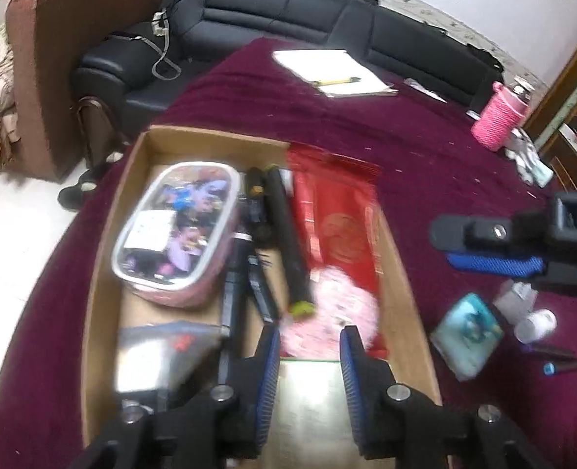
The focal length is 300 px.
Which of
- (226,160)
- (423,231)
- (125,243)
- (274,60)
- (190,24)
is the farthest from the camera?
(190,24)

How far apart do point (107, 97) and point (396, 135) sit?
43.48 inches

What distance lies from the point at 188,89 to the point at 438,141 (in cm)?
42.2

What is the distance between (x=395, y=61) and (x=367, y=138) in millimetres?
1183

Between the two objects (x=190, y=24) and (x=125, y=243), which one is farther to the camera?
(x=190, y=24)

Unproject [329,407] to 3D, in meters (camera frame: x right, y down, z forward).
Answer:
(0.020, 0.088, 0.134)

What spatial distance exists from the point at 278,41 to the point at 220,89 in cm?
32.2

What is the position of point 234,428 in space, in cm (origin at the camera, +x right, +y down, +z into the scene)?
(-1.5, 4.8, 6.4)

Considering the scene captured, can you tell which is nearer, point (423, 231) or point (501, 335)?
point (501, 335)

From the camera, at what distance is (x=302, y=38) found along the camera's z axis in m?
1.20

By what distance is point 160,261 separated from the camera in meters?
0.17

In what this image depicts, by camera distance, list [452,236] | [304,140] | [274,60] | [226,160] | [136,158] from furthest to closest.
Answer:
[274,60], [304,140], [226,160], [136,158], [452,236]

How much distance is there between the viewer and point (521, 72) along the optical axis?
1.26 metres

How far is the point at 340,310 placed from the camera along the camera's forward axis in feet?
0.55

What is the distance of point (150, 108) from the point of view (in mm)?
967

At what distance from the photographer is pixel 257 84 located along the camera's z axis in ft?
1.35

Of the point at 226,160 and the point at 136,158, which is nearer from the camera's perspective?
the point at 136,158

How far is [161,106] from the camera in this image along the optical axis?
3.160 feet

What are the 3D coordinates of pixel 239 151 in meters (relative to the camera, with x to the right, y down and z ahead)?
(-0.045, -0.076, 0.266)

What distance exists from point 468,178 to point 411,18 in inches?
53.28

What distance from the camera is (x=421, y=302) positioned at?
0.26 meters

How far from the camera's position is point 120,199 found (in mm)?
188

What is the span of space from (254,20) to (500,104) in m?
1.16
